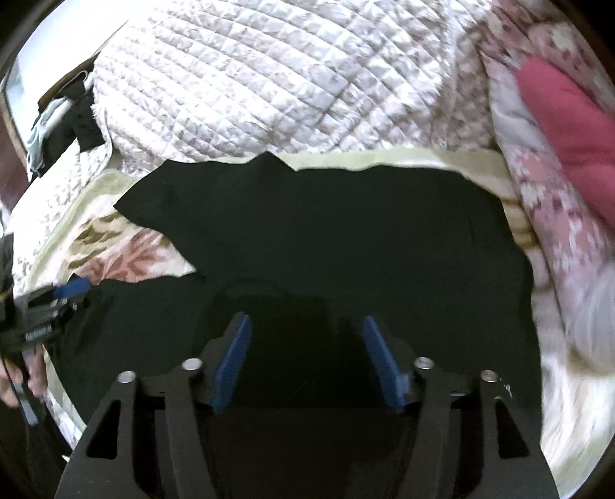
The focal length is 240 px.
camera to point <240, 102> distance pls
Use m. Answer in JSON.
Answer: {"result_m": 0.339}
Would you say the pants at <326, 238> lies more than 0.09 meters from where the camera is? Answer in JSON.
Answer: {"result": true}
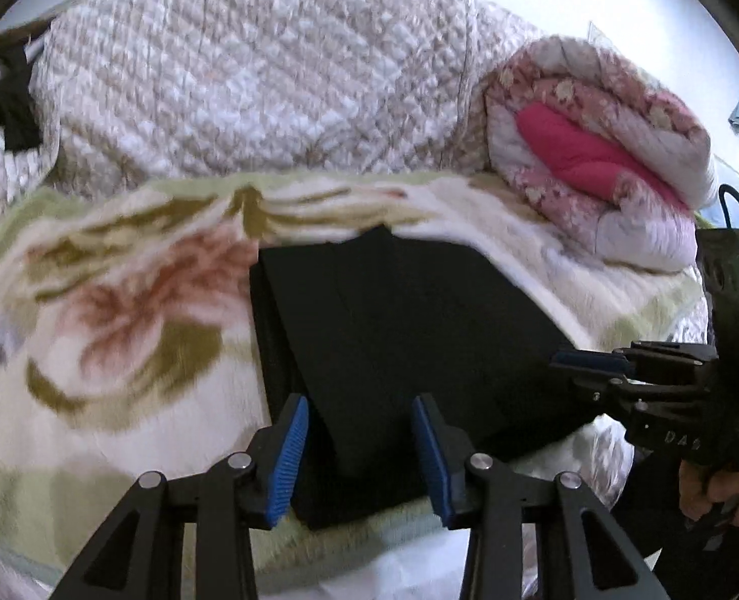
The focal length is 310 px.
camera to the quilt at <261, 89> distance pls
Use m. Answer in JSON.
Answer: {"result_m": 0.399}
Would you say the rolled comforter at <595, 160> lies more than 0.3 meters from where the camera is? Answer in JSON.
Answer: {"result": true}
